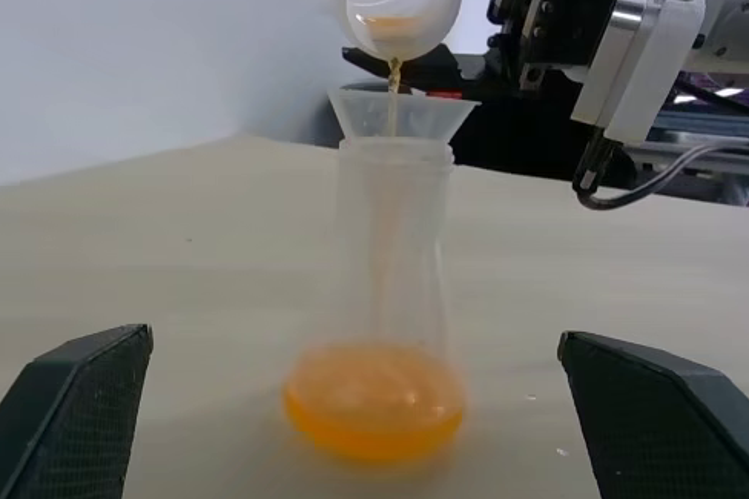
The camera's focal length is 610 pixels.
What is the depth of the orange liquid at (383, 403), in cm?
28.1
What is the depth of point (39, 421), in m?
0.065
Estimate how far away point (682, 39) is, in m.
0.197
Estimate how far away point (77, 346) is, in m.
0.082
